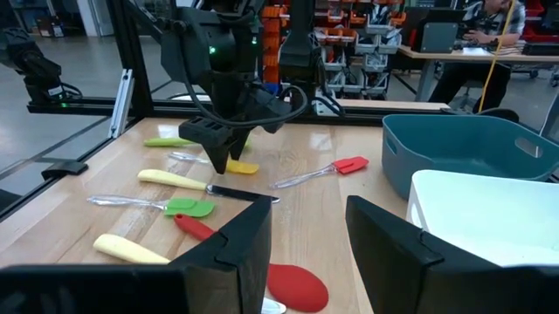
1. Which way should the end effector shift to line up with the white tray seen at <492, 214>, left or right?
right
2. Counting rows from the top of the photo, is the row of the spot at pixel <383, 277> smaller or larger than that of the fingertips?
larger
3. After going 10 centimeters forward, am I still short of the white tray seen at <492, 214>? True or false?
true
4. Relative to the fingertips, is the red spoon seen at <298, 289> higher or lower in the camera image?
lower
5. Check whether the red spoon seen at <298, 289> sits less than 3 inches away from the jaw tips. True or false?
false
